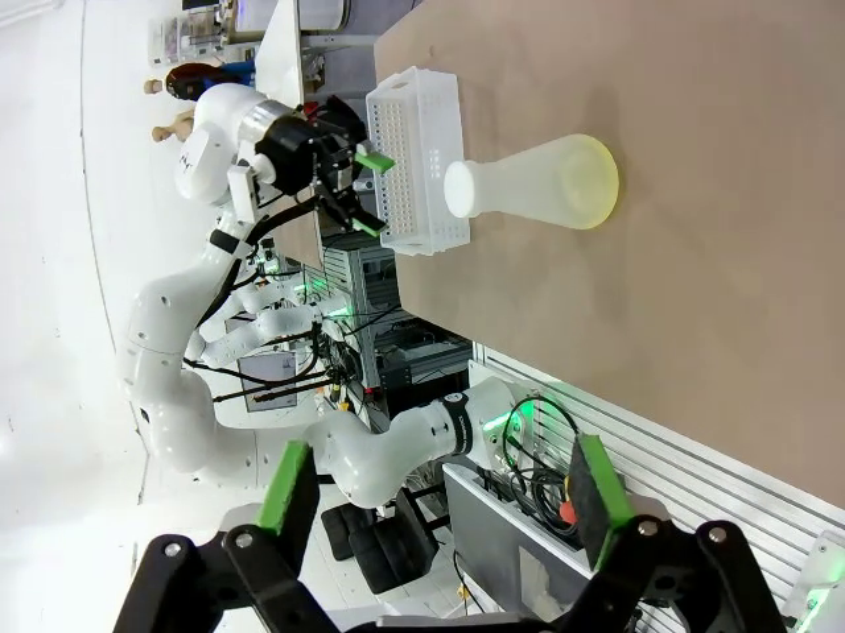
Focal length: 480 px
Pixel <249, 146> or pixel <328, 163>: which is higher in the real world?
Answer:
Pixel <249, 146>.
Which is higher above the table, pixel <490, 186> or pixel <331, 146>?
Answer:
Pixel <331, 146>.
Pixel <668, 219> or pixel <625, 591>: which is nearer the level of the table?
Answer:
Pixel <668, 219>.
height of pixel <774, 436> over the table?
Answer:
Around 0.000 m.
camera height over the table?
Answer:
Around 0.396 m.
